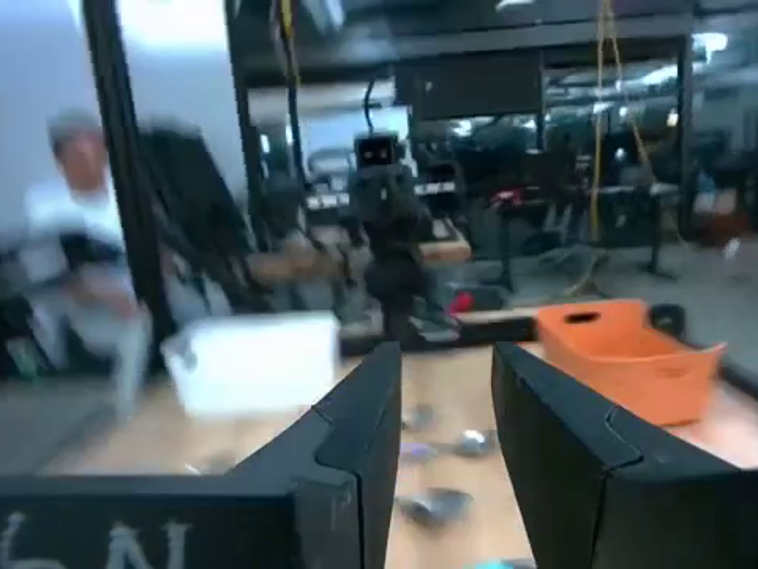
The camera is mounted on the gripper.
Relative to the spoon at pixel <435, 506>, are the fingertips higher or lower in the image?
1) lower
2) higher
2) higher
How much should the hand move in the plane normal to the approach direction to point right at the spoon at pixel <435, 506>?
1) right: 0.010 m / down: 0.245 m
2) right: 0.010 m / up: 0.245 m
1) right: 0.010 m / down: 0.245 m
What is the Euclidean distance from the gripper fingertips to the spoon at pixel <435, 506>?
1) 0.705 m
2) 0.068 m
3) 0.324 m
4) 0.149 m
3) 0.324 m
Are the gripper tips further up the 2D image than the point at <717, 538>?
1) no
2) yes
2) yes
